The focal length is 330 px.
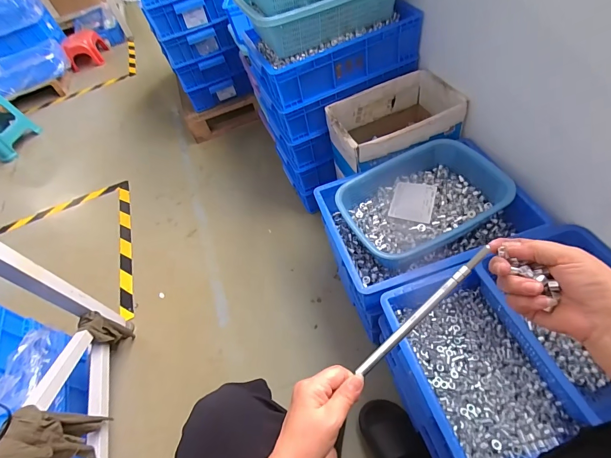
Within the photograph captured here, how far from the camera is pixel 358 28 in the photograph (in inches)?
32.28

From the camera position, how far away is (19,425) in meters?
0.55

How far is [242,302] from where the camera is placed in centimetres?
100.2

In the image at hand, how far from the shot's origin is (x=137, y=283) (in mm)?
1105

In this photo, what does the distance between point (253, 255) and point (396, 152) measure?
1.871ft

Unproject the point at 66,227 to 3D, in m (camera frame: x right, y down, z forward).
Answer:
(-0.907, -0.005, 1.247)

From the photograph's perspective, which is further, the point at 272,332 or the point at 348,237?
the point at 272,332

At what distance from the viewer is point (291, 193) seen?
124.6cm

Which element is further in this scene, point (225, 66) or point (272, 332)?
point (225, 66)

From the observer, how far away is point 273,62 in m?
0.83

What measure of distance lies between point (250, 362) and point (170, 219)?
0.66 metres

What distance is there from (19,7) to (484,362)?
279.1 cm

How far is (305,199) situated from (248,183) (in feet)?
1.07

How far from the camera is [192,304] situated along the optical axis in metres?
1.01

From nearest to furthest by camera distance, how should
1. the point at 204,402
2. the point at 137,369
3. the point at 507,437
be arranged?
the point at 204,402 < the point at 507,437 < the point at 137,369

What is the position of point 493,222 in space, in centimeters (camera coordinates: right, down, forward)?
(42.3, -1.4, 74.0)

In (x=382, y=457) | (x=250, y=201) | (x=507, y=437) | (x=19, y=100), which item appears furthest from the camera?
(x=19, y=100)

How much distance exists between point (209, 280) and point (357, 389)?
775 mm

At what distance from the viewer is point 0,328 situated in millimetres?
734

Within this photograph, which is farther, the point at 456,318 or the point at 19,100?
the point at 19,100

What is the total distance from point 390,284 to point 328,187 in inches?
11.28

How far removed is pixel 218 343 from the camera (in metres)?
0.93

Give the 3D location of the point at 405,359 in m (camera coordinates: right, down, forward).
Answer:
(0.170, 0.222, 0.559)
